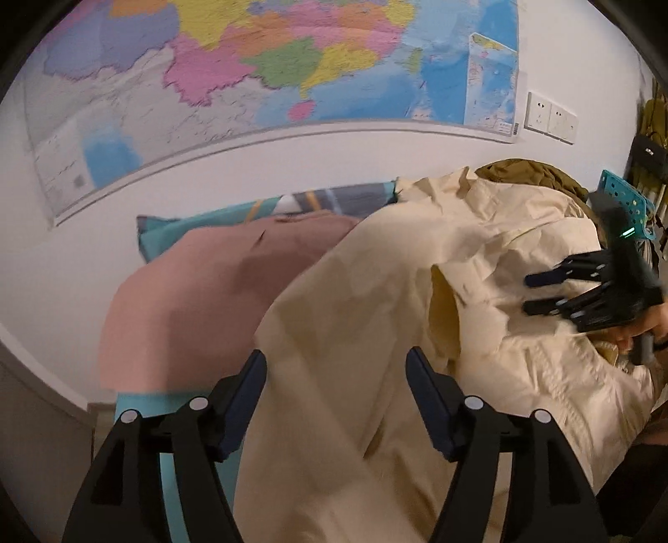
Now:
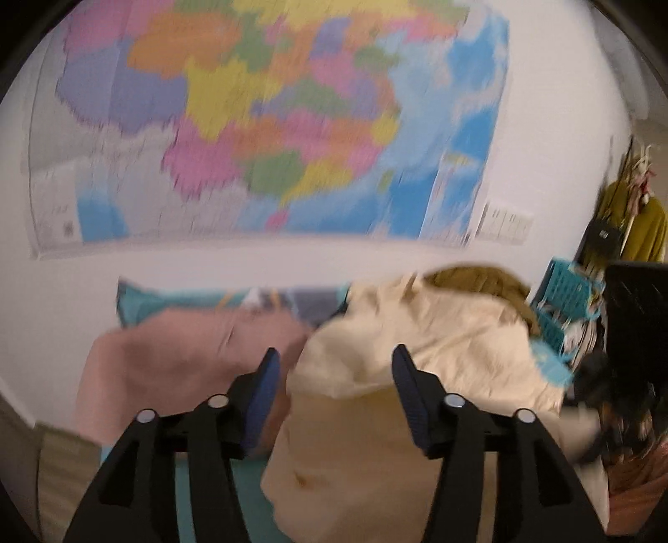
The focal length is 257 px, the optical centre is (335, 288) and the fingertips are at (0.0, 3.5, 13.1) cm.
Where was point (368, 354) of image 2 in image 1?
[428, 249]
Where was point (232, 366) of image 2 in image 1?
[266, 274]
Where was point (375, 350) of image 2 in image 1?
[435, 243]
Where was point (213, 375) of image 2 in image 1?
[247, 288]
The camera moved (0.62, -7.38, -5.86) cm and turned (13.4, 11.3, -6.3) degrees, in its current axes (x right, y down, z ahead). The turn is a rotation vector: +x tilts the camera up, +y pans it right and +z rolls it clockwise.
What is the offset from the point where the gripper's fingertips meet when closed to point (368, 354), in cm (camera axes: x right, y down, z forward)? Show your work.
In image 1: (428, 249)
Lens distortion: too large to triangulate
Depth ≈ 33.8 cm
Right of the camera ≈ 4.6 cm
Down from the camera ≈ 9.0 cm
From the fingertips = (right, down, depth) - fingertips = (4.6, 9.0, 33.8) - (0.0, 3.5, 13.1) = (4.6, 5.5, 20.7) cm
Between the fingers? no
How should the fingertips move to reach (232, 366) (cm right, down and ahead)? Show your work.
In image 1: (266, 274)
Lens distortion: too large to triangulate
Depth ≈ 29.3 cm
Right of the camera ≈ -12.8 cm
Down from the camera ≈ 9.7 cm
From the fingertips = (right, down, depth) - fingertips = (-12.8, 9.7, 29.3) - (0.0, 3.5, 13.1) = (-12.8, 6.2, 16.2) cm
Between the fingers? no
